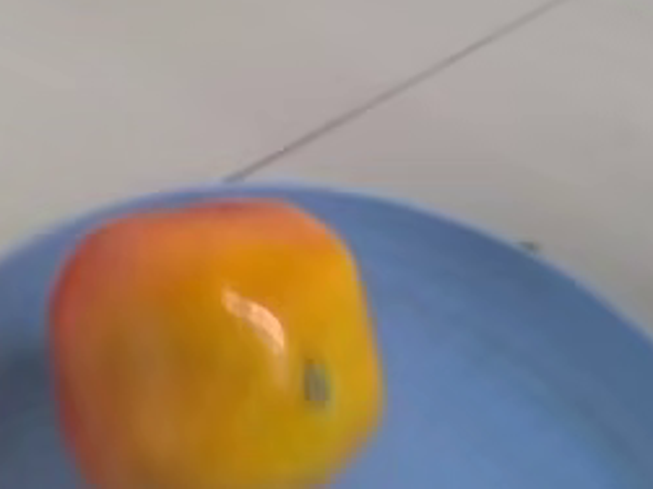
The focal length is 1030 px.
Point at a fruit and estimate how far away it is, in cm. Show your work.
Position in the image: (214, 360)
Endpoints: (54, 397), (375, 344)
Size in the image = √((375 - 54)² + (397 - 344)²) = 325 px
Physical size ≈ 6.2 cm
Distance = focal length × physical size / size in the image = 1030 × 6.2 / 325 = 19.6 cm
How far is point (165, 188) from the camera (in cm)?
31.6
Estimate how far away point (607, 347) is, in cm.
25.3
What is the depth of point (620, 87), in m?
0.40
